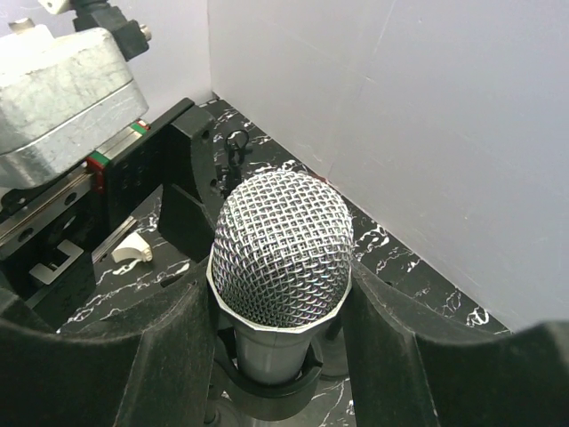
Question: From the camera, how far is the surface at (402, 345) in mm?
Answer: That's 73 mm.

Question: Guess how far the surface at (45, 132) is from the lens. (Unit: mm)
Answer: It's about 81 mm away.

Question: Say whether the surface at (33, 76) sits closer to the lens than the surface at (405, 76) does.
Answer: yes

